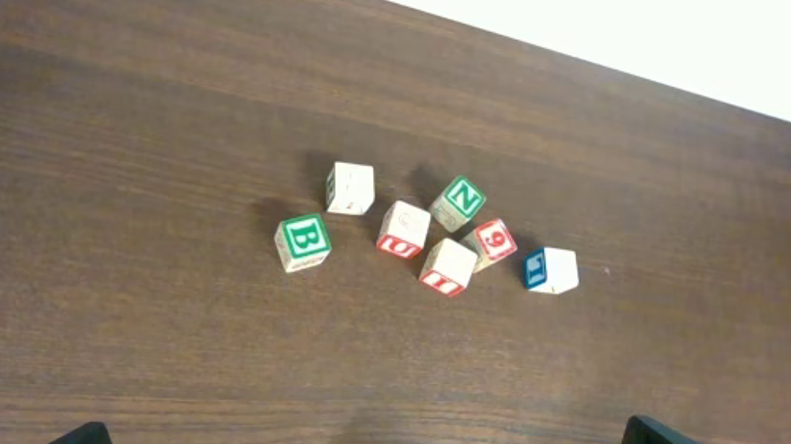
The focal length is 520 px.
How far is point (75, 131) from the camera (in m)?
0.367
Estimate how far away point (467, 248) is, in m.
0.424
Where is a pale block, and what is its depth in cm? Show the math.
Location: (407, 218)
Endpoints: (396, 255), (412, 205)
Span in pixels = √((412 - 396)² + (255 - 205)²) = 52 px
True span ≈ 4.0 cm
Depth = focal length · true span / span in pixels = 520 · 4.0 / 52 = 40.0 cm
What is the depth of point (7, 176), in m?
0.343
